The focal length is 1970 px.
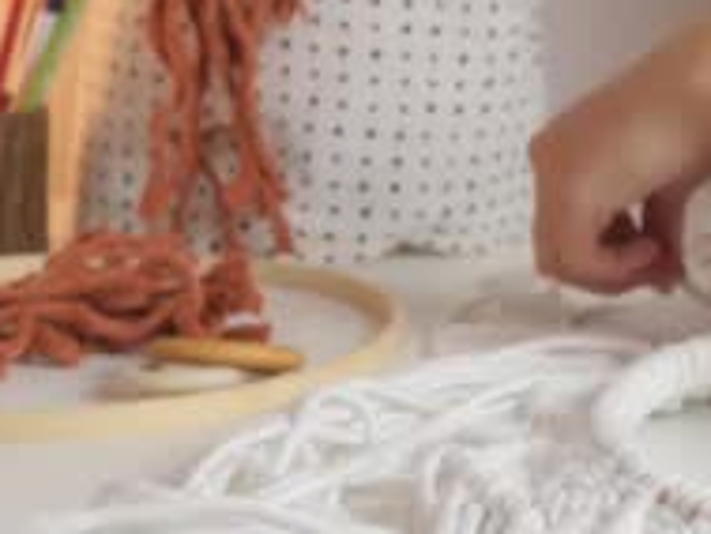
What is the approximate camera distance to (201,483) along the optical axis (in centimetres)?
55

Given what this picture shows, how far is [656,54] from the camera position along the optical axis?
0.66 m

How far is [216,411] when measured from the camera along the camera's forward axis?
2.14ft

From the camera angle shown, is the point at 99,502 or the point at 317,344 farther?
the point at 317,344

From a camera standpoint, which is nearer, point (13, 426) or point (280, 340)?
point (13, 426)

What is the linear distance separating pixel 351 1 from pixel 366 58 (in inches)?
1.1

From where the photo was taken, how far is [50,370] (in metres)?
0.72

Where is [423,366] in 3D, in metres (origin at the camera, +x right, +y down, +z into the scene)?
(0.02, 0.03, 0.64)

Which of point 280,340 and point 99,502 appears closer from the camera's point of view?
point 99,502

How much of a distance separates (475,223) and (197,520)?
0.48m

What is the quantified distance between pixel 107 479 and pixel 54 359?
13 centimetres

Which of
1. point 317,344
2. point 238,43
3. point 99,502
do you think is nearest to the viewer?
point 99,502

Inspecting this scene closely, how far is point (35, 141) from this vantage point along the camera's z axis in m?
0.93

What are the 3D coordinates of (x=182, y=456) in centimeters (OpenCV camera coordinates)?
(-5, 6, 61)

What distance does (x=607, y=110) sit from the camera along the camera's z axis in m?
0.68

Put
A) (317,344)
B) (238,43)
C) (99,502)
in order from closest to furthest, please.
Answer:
(99,502)
(317,344)
(238,43)

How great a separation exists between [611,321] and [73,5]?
1.08 ft

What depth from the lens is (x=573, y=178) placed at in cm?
70

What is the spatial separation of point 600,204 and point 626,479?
213mm

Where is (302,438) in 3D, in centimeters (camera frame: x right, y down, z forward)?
(-1, 5, 58)

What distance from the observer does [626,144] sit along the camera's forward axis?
0.67 m

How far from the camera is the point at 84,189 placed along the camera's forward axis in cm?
101

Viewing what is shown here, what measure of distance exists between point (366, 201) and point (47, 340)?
26 centimetres
